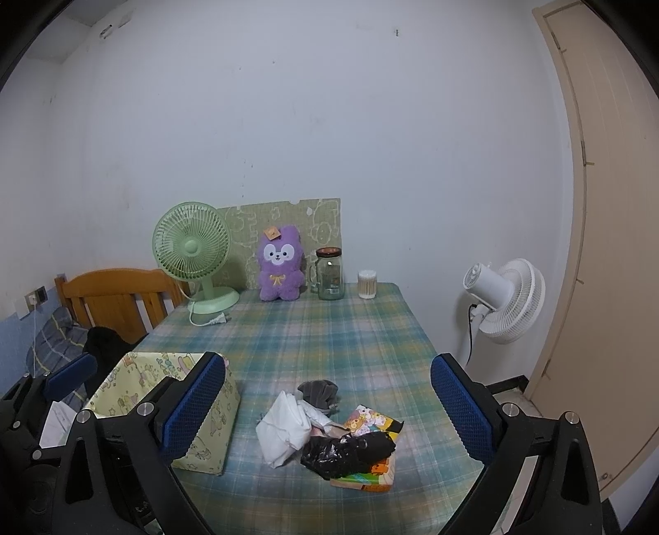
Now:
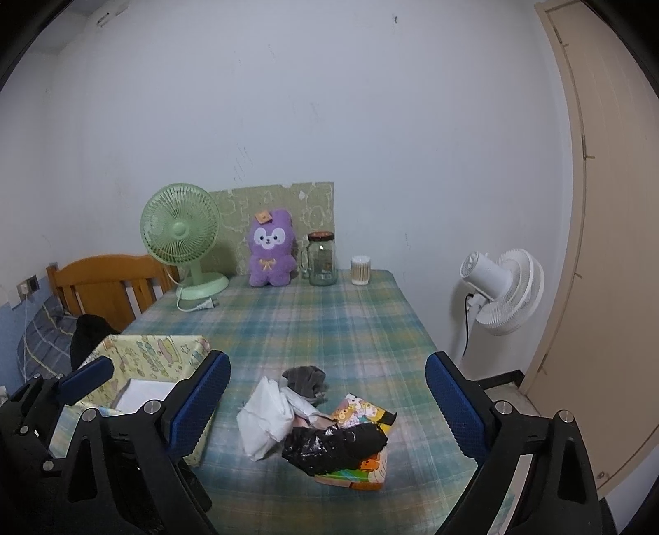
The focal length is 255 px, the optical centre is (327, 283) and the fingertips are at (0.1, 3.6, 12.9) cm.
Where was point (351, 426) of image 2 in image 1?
[362, 434]
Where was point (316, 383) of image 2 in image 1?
[329, 396]
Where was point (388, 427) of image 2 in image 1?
[396, 435]
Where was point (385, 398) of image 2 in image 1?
[393, 408]
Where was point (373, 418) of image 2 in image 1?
[382, 427]
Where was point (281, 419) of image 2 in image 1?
[299, 430]
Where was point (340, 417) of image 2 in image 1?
[351, 427]
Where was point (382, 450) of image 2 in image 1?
[390, 455]
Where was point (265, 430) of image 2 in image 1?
[285, 440]
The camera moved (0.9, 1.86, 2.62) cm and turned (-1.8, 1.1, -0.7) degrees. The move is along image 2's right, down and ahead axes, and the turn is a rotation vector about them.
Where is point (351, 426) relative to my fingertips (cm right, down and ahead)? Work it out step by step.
In image 1: (362, 434)
Lens distortion: too large to triangulate
Depth ≈ 23.0 cm
Right of the camera ≈ 2.4 cm
Down from the camera ≈ 14.7 cm
From the fingertips = (right, down, depth) − fingertips = (2.4, 14.7, 23.0) − (0.1, 3.6, 12.9) = (2.3, 11.1, 10.1) cm
Between the fingers? no
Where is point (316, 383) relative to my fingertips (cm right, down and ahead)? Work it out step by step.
In image 1: (329, 396)
Lens distortion: small
With the camera's turn undone = (329, 396) rotated by (1.8, -1.1, 0.7) degrees = (323, 387)
Disparity in x = 323 − 316 = 7 px, too small to triangulate
Depth ≈ 31.3 cm
Right of the camera ≈ -1.4 cm
Down from the camera ≈ 13.1 cm
From the fingertips = (right, down, depth) − fingertips = (-1.4, 13.1, 31.3) − (0.1, 3.6, 12.9) = (-1.5, 9.5, 18.4) cm
Between the fingers? no
